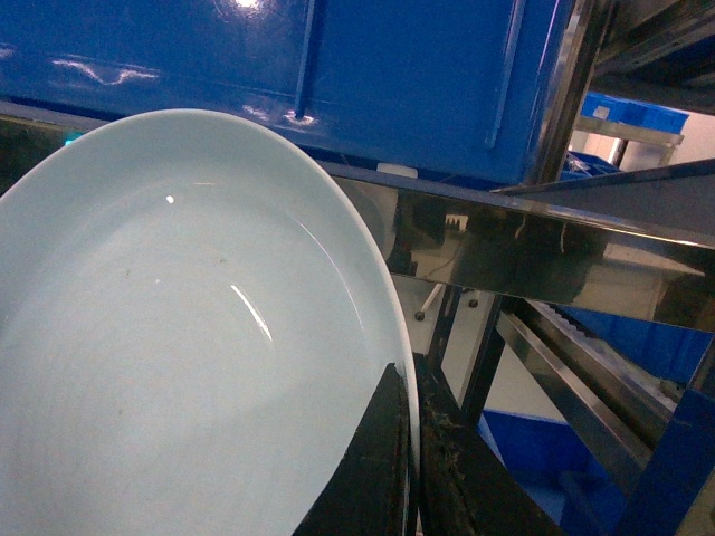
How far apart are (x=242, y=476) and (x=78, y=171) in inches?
4.11

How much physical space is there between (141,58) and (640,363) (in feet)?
2.512

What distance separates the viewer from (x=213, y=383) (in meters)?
0.124

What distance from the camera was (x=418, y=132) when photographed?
223mm

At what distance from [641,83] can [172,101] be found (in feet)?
3.239

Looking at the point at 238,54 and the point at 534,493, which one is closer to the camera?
the point at 238,54

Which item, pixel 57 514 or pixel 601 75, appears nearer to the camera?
pixel 57 514

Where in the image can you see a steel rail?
(536,246)

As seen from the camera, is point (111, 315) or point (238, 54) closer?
point (111, 315)

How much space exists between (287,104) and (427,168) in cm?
7.7

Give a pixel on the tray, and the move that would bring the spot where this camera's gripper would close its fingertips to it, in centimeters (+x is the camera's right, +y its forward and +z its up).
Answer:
(168, 357), offset (-6.6, 2.9, 0.0)

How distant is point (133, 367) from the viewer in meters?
0.133

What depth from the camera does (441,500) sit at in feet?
0.234

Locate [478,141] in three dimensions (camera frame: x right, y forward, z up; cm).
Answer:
(5.7, 22.3, 6.8)

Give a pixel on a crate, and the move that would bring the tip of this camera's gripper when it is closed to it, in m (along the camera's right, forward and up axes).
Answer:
(335,67), offset (-0.023, 0.116, 0.126)

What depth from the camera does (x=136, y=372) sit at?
0.133 meters

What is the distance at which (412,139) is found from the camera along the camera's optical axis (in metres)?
0.223

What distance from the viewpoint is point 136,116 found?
127mm

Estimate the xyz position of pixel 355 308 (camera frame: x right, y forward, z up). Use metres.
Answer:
(-0.002, 0.105, -0.007)

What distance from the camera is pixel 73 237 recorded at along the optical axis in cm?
14.7
